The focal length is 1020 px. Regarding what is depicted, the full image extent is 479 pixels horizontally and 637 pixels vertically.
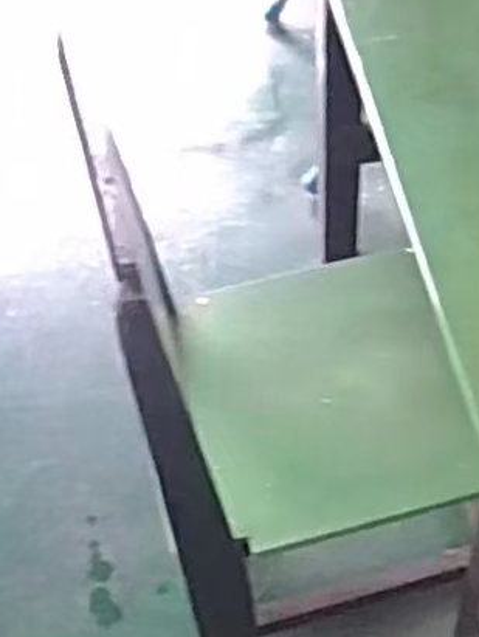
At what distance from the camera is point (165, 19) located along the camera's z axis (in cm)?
205.1

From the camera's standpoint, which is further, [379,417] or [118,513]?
[118,513]

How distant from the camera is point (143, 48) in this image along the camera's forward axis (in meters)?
2.080

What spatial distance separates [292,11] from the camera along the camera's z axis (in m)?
1.963

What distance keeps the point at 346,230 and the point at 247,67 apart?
0.711m

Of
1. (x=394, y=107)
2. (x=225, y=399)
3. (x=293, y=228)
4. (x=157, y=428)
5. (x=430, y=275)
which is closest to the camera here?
(x=157, y=428)

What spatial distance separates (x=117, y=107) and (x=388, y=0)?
1094 mm

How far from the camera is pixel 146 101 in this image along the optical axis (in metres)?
2.111

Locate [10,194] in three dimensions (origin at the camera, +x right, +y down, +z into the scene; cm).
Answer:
(-45.0, -24.4, 200.9)

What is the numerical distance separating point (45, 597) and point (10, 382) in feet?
1.121

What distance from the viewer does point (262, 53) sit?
210.3 cm

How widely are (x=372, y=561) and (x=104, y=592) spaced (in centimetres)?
36.0

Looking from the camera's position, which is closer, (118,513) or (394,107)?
(394,107)

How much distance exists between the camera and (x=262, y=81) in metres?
2.104

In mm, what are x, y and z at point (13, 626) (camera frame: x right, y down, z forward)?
(-292, 397, 1346)

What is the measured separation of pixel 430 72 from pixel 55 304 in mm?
798

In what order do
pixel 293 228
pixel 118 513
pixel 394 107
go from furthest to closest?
pixel 293 228
pixel 118 513
pixel 394 107

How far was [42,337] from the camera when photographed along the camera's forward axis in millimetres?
1582

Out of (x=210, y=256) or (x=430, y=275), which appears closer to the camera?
(x=430, y=275)

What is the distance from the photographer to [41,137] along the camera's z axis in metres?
2.050

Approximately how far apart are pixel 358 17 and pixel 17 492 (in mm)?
790

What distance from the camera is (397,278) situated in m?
1.098

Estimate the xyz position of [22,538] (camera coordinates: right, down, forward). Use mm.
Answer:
(-291, 295, 1395)
